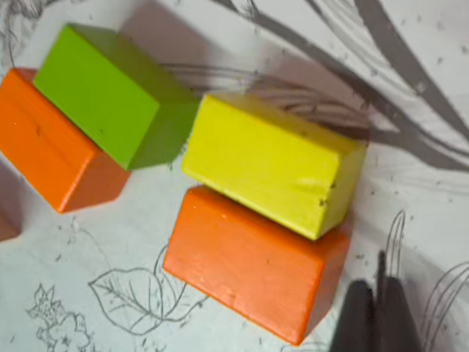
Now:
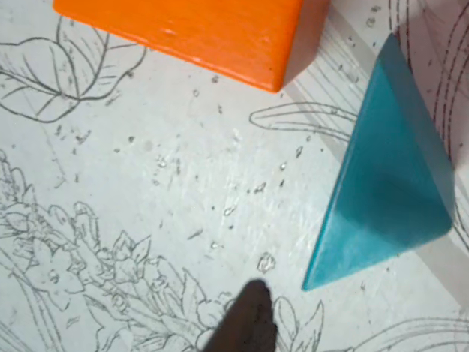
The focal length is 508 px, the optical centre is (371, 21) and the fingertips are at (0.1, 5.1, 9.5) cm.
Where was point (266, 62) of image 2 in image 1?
[292, 323]
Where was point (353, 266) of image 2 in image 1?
out of view
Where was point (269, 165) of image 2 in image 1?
out of view
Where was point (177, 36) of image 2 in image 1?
[236, 296]
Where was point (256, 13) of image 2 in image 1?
[288, 287]
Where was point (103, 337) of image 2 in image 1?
out of view
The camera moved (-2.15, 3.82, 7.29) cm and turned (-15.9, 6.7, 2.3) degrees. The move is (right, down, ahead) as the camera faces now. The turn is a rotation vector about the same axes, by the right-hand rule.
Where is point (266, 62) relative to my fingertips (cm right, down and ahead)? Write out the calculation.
In image 1: (292, 323)
Lens distortion: small, but non-square pixels can throw off triangulation
Depth ≈ 11.8 cm
Right of the camera = (x - centre x) · depth / focal length = (266 - 371) · 11.8 / 508 = -2.4 cm
Down from the camera = (y - centre y) · depth / focal length = (62 - 21) · 11.8 / 508 = 1.0 cm
From the fingertips = (right, down, depth) - fingertips = (-2.4, 1.0, 11.8) - (0.1, 5.1, 9.5) = (-2.5, -4.1, 2.3) cm
If I closed now, would that point be between the fingertips? no
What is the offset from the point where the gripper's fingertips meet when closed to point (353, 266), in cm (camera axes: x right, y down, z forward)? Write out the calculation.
In image 1: out of view, so can't triangulate
Depth ≈ 11.9 cm
Right of the camera ≈ -0.4 cm
Down from the camera ≈ 5.3 cm
From the fingertips = (right, down, depth) - fingertips = (-0.4, 5.3, 11.9) - (0.1, 5.1, 9.5) = (-0.5, 0.2, 2.4) cm
If I closed now, would that point be between the fingertips? no
